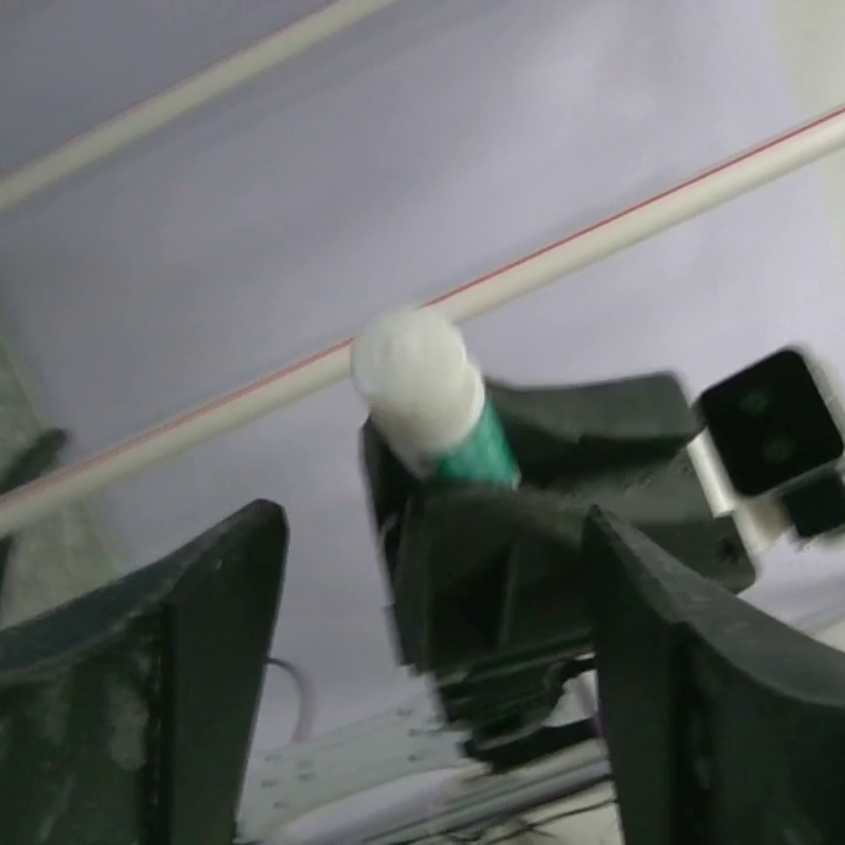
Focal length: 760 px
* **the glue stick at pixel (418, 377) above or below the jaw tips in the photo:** above
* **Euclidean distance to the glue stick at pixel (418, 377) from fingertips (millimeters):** 46
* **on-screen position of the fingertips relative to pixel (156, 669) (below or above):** above
